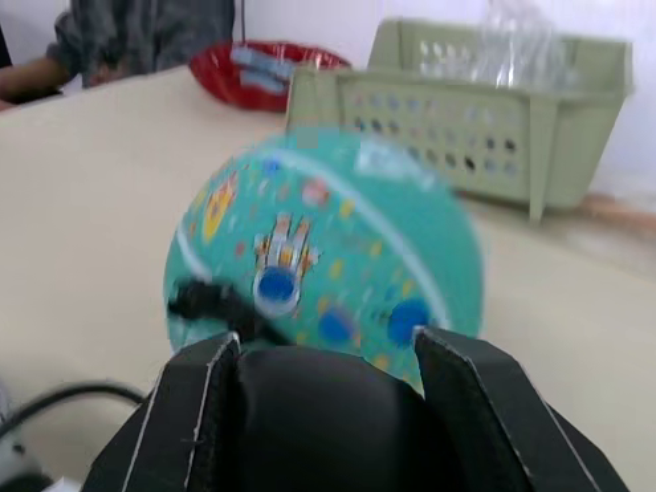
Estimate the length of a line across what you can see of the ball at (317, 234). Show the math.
True size ≈ 14.7 cm
Endpoints: (199, 193), (481, 292)
Size in the image = √((481 − 199)² + (292 − 193)²) = 299 px
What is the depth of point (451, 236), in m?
0.237
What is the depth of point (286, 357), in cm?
8.6
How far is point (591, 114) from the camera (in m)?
0.415
